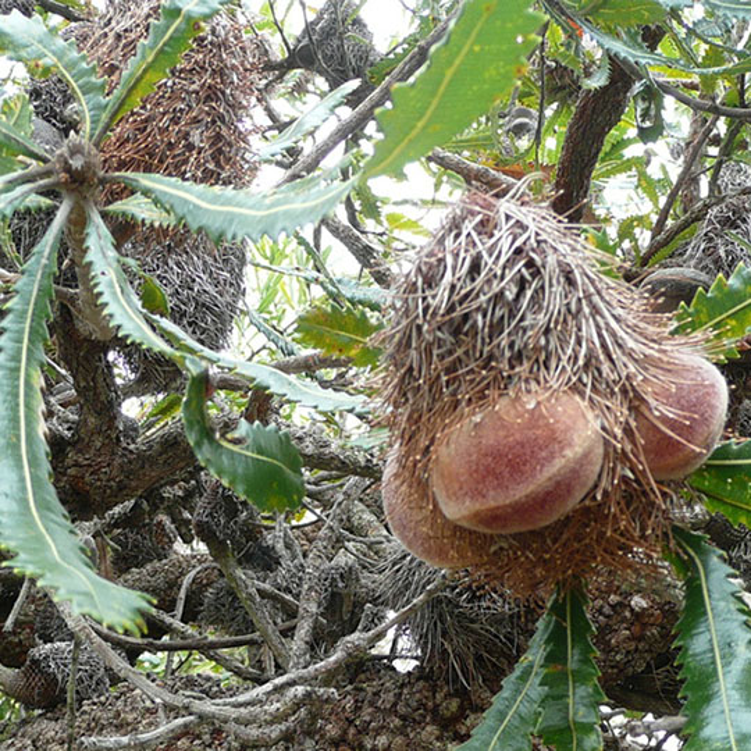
Query: ok so the hairy seed pod at (518, 463) and the twig at (340, 652), which one is further away from the camera in this shot
Result: The twig.
Query: I'd like to know the width of the banksia seed cone at (547, 395). Report lengths in mm. No need to be exact.
Result: Approximately 81 mm.
Query: In the real world, how wide is the hairy seed pod at (518, 463)? Report lengths in mm. No need to be exact.
Result: Approximately 30 mm.
